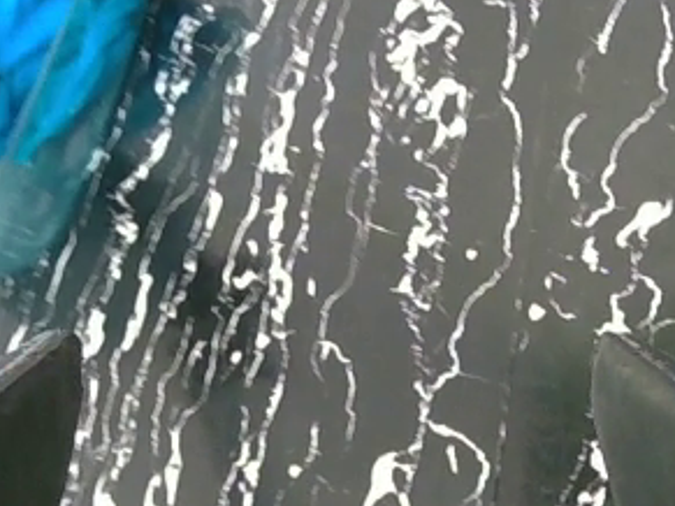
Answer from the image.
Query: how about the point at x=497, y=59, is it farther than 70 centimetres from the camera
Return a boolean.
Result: false
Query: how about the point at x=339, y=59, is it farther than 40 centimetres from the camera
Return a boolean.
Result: true
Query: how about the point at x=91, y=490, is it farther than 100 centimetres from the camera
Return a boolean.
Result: false
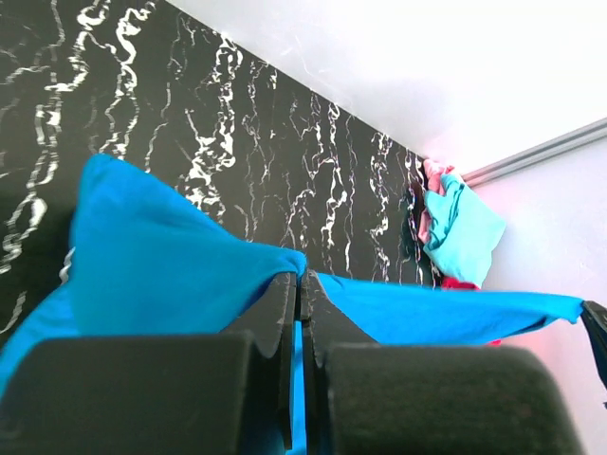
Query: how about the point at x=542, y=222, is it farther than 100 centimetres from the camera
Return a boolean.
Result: false
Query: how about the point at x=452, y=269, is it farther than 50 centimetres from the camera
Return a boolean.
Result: true
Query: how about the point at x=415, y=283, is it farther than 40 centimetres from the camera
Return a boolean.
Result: true
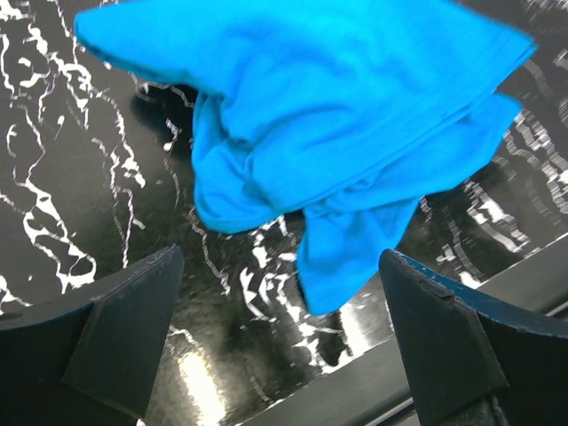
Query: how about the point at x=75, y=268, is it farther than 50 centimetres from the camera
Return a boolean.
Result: false
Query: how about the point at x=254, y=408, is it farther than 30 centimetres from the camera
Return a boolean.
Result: false
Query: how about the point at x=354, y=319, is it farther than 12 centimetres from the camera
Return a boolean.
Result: true
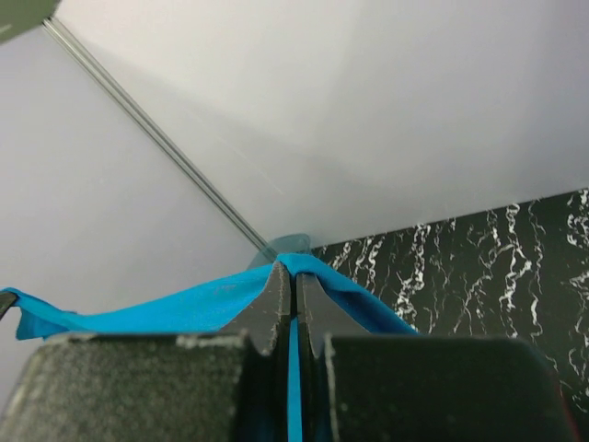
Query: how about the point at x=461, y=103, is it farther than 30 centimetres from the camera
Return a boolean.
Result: true
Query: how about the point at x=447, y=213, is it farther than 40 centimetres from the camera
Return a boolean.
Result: true
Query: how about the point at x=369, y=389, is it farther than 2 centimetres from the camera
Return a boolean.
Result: true
